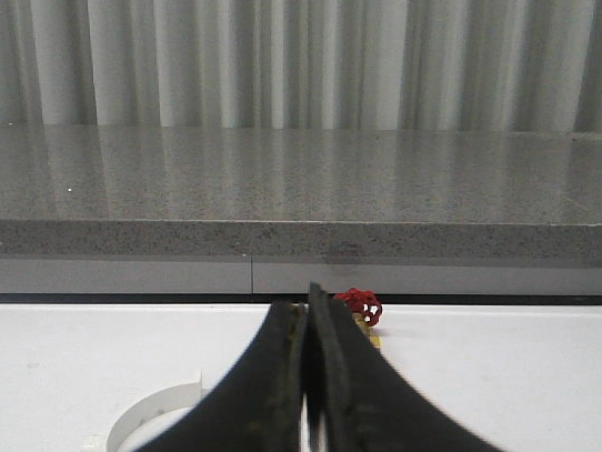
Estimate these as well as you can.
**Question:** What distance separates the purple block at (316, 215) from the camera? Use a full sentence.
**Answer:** I don't see any purple block in this image.

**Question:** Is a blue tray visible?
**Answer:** No.

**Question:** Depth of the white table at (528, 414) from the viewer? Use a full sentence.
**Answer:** The range from the camera to the white table at (528, 414) is 42.9 centimetres.

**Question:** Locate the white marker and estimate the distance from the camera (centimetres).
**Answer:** I don't see any white marker in this image.

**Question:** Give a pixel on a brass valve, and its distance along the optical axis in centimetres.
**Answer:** (362, 304), 52.5 centimetres

